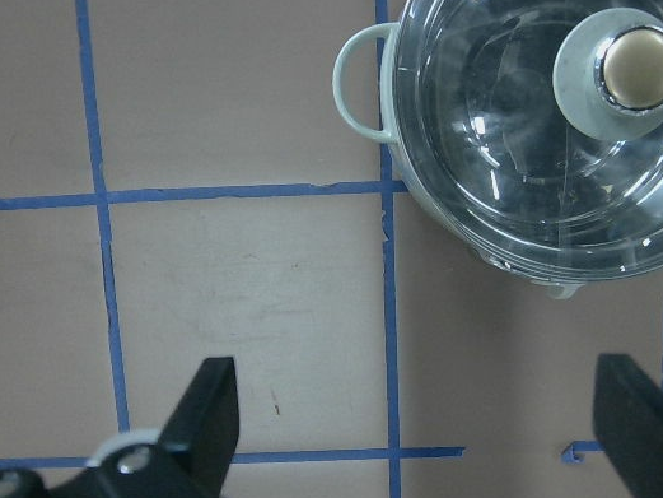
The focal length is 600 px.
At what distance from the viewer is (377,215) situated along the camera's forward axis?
491 mm

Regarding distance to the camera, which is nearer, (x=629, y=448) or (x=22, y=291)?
(x=629, y=448)

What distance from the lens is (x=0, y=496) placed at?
9.5 cm

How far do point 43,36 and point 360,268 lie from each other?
314 mm

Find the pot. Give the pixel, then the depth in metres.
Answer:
(463,218), 0.355 metres

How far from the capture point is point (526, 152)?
0.429 meters

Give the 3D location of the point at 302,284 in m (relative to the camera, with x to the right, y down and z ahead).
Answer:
(-0.024, 0.030, 0.506)

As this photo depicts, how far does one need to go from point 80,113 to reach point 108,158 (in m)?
0.041

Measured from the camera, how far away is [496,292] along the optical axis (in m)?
0.496

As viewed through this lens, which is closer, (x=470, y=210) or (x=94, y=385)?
(x=470, y=210)

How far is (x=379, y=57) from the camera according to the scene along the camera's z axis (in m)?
0.467

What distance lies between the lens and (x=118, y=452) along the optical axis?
0.340 ft

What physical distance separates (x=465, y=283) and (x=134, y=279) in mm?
279

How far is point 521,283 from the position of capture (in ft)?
1.620

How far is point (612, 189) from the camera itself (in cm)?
41.8

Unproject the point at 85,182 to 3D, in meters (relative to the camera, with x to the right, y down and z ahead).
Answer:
(-0.201, -0.055, 0.502)

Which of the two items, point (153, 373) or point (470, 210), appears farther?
point (153, 373)

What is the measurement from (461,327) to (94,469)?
430mm
